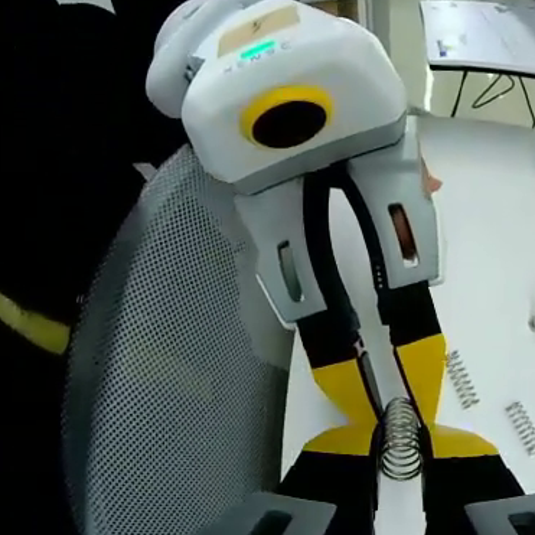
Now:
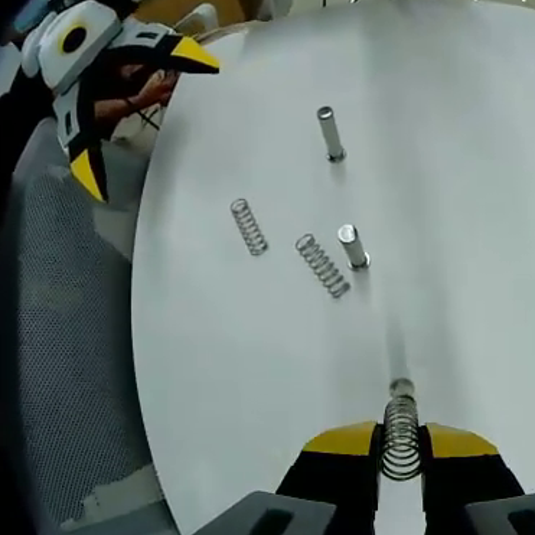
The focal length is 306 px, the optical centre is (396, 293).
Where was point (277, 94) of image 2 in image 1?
[473, 230]
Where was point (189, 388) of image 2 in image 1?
hidden
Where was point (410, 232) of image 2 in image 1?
out of view
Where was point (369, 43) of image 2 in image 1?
out of view
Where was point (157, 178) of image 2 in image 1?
hidden
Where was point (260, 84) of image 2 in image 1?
[451, 207]
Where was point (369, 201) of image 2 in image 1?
out of view
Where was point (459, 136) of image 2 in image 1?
out of view
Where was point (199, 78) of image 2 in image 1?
hidden
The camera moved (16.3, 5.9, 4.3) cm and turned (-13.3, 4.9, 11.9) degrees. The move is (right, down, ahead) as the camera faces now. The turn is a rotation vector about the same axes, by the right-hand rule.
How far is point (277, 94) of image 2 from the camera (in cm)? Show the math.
Same point in image 1: (473, 230)
Lens distortion: too large to triangulate
Depth by eye ≈ 26.1 cm
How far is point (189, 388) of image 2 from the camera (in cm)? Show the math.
Same point in image 1: hidden, so can't triangulate
Depth by eye ≈ 20.7 cm
